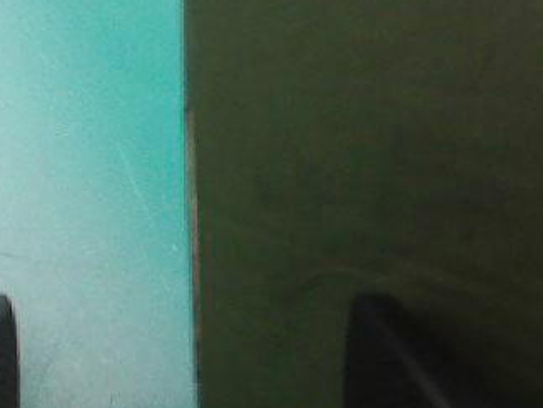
Distance of the spot at pixel x=79, y=151 from the lens?
0.542 meters
Which is the more distant of the spot at pixel x=147, y=368 and the spot at pixel x=365, y=362?
the spot at pixel x=147, y=368
More than 0.3 meters between the camera and the spot at pixel x=4, y=72?
yes
Judge whether the spot at pixel x=99, y=273 lies more than 0.3 meters away from the camera.
yes
The spot at pixel x=79, y=151 is how far from the spot at pixel x=426, y=373?
0.472 meters
I'd like the distance from the camera to the spot at pixel x=20, y=265.
0.446 meters
